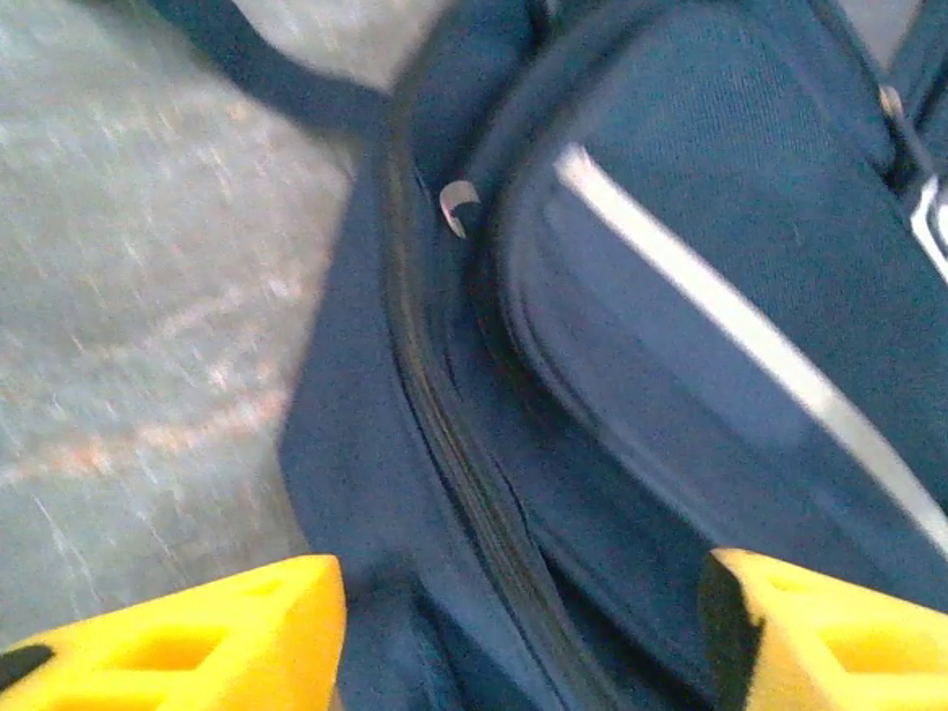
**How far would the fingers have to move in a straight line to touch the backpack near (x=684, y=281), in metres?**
approx. 0.122 m

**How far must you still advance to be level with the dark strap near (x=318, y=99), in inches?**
approx. 7.6 in

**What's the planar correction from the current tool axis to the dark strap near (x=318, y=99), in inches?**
3.1 in to the left, 2.0 in up

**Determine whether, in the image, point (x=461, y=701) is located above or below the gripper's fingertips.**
below

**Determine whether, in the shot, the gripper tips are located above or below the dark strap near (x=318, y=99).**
below

